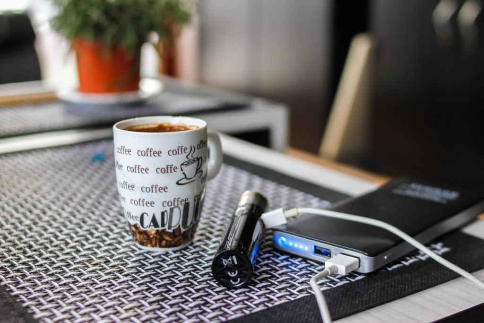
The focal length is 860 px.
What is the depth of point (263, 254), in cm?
72.8
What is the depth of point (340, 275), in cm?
68.8
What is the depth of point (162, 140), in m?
0.694
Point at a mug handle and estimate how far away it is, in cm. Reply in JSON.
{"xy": [213, 154], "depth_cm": 75.9}
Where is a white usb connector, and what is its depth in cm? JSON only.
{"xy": [343, 264], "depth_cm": 67.9}
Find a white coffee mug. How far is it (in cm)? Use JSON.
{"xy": [164, 178], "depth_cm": 70.5}
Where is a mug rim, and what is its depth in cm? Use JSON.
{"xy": [160, 120], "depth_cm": 75.8}
